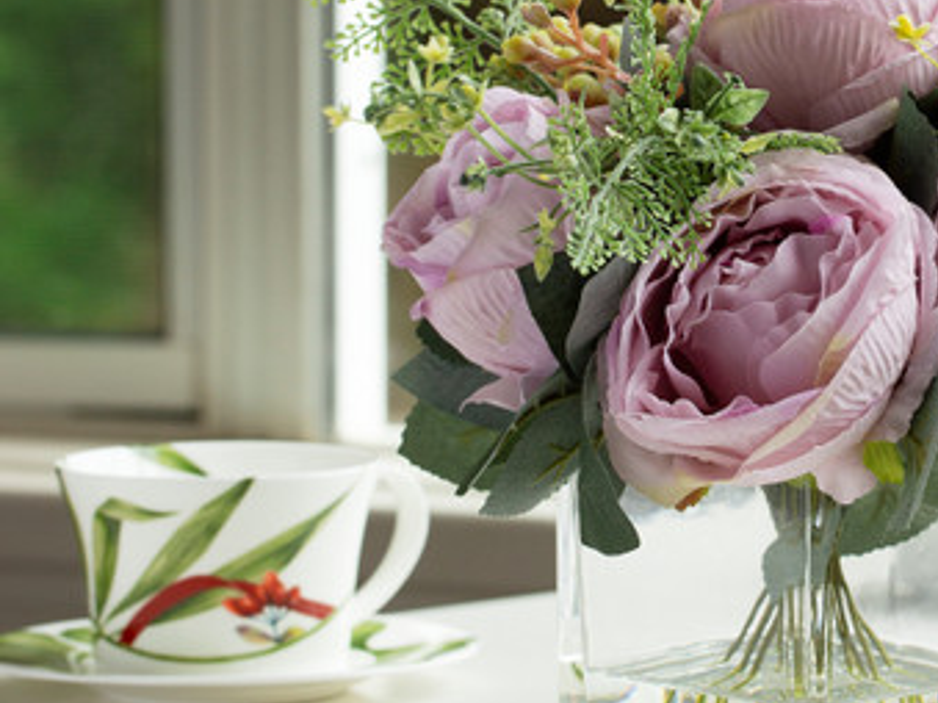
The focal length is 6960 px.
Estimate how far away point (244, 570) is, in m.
2.087
